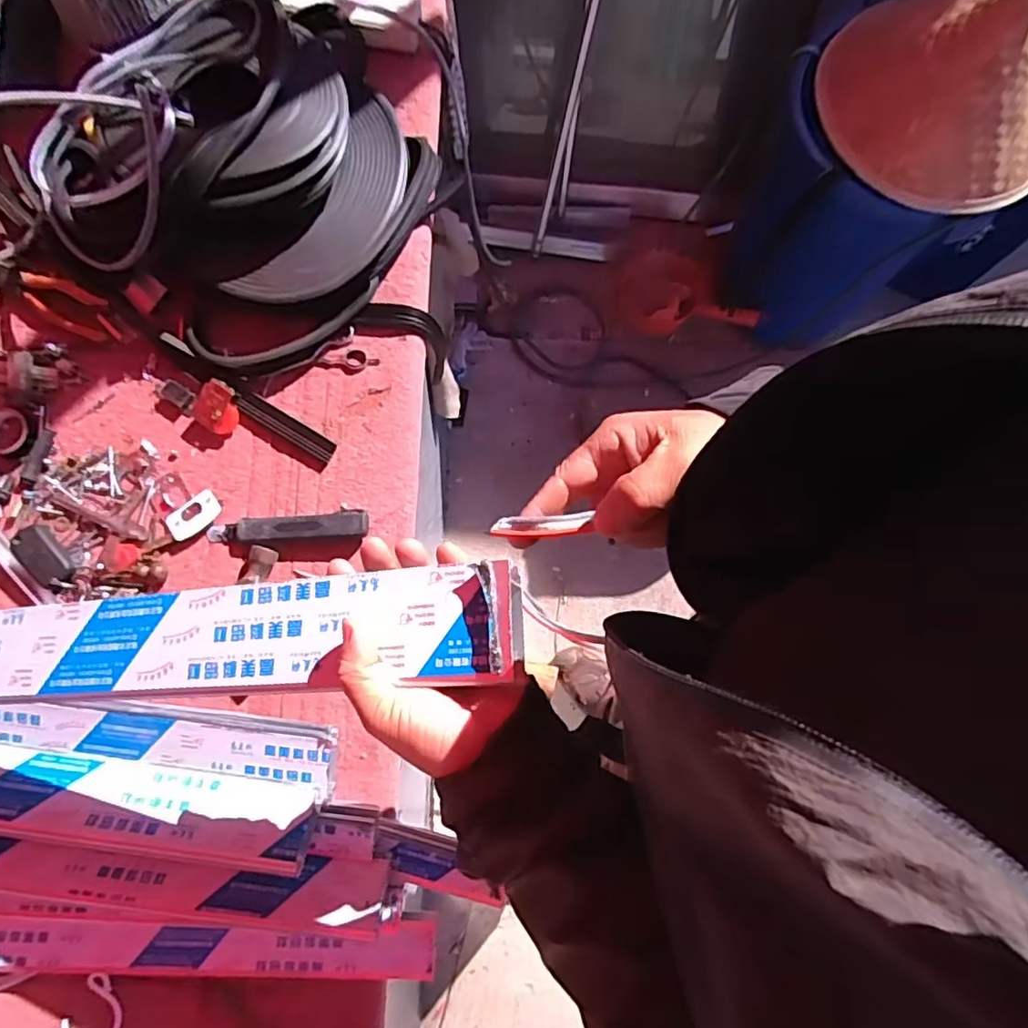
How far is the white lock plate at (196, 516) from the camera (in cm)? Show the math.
Endpoints: (169, 536), (218, 500)
Physical size ≈ 6.5 cm
Size in pixels = √((218 - 169)² + (536 - 500)²) = 61 px
Focal length ≈ 590 px
Distance from the camera = focal length · physical size / size in pixels = 590 · 6.5 / 61 = 62.9 cm
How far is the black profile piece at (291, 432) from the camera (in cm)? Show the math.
Endpoints: (234, 400), (331, 458)
Physical size ≈ 12.4 cm
Size in pixels = √((331 - 234)² + (458 - 400)²) = 113 px
Distance from the camera = focal length · physical size / size in pixels = 590 · 12.4 / 113 = 64.7 cm
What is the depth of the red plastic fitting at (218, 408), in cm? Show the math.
Endpoints: (228, 385), (205, 430)
Physical size ≈ 5.4 cm
Size in pixels = √((228 - 205)² + (430 - 385)²) = 51 px
Distance from the camera = focal length · physical size / size in pixels = 590 · 5.4 / 51 = 62.5 cm
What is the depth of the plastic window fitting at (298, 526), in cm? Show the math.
Endpoints: (210, 528), (369, 525)
Physical size ≈ 16.7 cm
Size in pixels = √((369 - 210)² + (528 - 525)²) = 159 px
Distance from the camera = focal length · physical size / size in pixels = 590 · 16.7 / 159 = 62.0 cm
